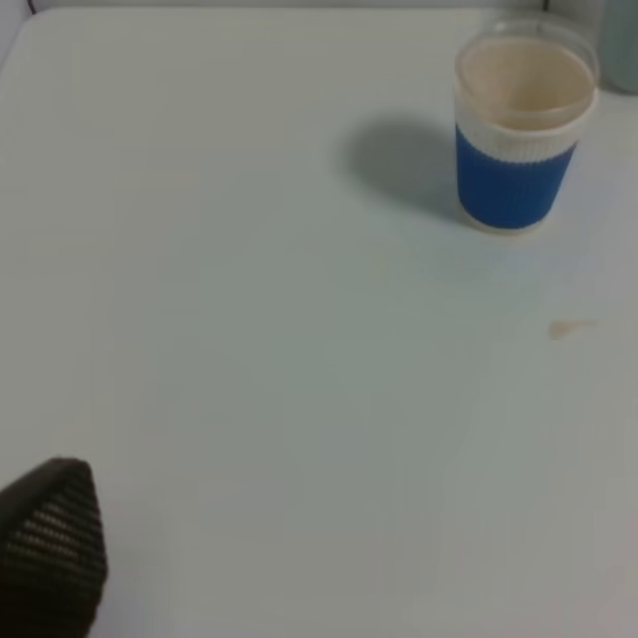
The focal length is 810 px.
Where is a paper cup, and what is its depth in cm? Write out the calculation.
Location: (527, 96)
Endpoints: (456, 123), (585, 123)
Span in pixels = 585 − 456 = 129 px
Physical span ≈ 6.7 cm
Distance = focal length × physical span / span in pixels = 810 × 6.7 / 129 = 42.1 cm
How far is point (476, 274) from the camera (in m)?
0.466
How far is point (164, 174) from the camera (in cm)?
52.8
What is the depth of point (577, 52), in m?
0.440
